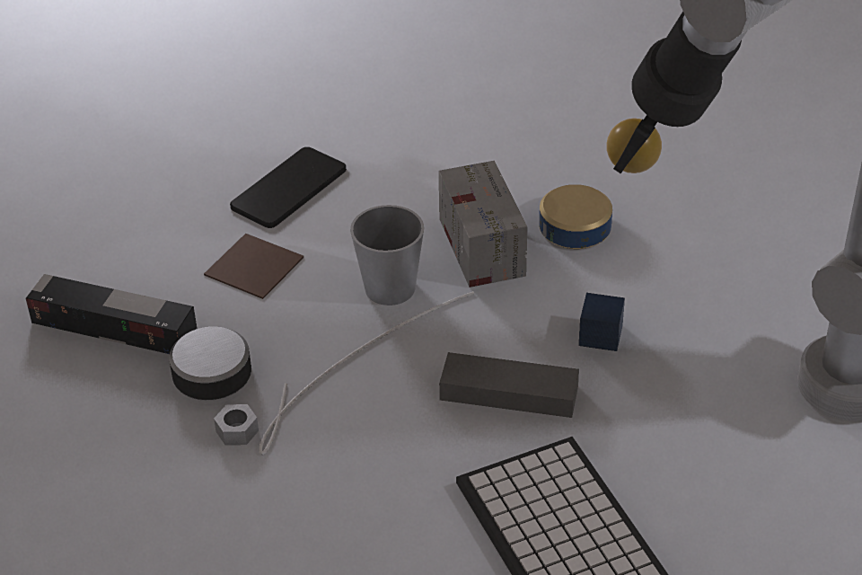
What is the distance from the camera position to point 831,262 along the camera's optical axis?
1599 millimetres

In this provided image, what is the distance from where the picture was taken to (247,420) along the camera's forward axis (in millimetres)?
1679

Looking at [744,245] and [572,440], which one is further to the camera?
[744,245]

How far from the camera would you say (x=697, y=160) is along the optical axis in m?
2.023

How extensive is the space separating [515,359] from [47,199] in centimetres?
63.0

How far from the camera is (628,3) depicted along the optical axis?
7.524ft

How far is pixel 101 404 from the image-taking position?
172.9 centimetres

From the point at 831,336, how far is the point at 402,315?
0.466 m

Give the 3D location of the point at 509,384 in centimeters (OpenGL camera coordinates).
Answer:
(8.2, -10.1, -170.2)

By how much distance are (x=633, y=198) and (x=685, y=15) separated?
17.91 inches

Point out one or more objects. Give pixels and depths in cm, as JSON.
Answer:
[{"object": "block", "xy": [509, 384], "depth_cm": 170.2}]

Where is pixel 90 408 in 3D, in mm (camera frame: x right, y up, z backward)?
(-360, -127, -1726)

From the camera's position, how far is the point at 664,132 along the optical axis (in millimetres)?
2067

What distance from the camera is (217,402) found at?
5.668 feet

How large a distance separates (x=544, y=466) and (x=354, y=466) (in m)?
0.193

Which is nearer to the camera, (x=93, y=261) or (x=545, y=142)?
(x=93, y=261)

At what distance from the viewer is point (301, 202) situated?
1965mm
